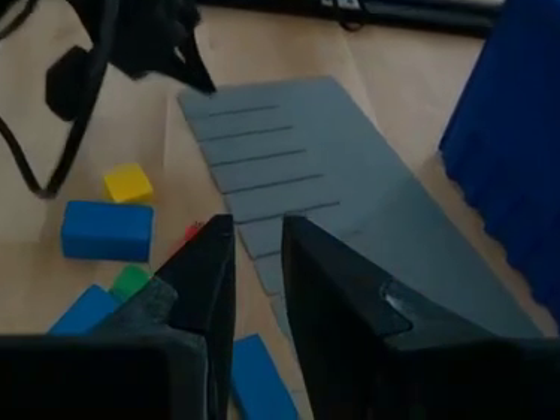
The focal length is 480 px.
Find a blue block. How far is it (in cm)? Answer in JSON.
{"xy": [108, 227], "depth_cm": 33.0}
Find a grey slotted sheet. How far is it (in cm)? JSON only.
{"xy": [300, 157], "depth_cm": 44.6}
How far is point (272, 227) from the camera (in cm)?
38.7
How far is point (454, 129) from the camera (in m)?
0.43
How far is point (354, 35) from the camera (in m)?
0.61
